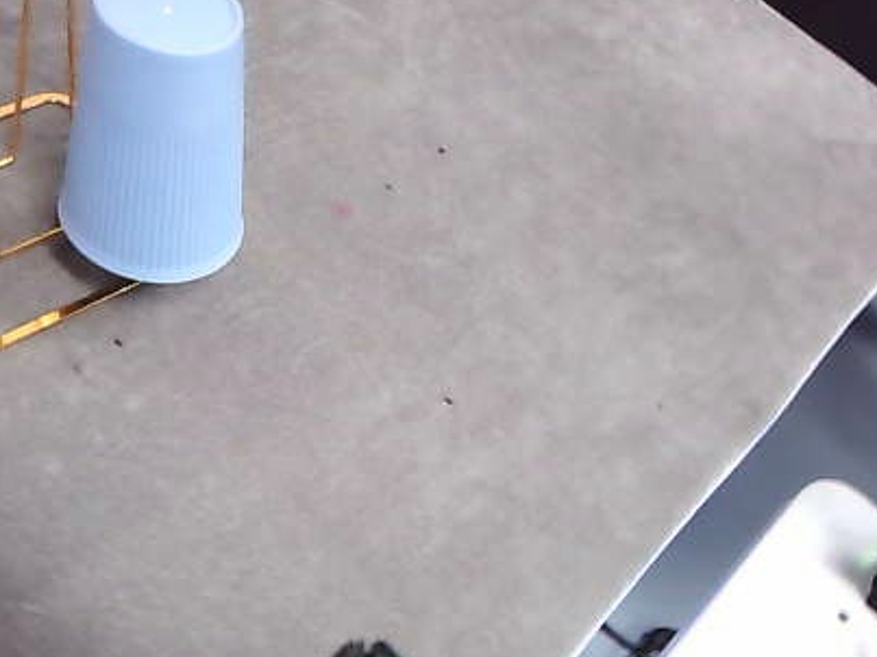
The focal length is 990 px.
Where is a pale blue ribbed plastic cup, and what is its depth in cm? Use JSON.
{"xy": [153, 179], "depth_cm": 41.9}
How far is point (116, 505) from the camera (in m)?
0.433
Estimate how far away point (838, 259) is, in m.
0.655
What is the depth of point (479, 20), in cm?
69.3
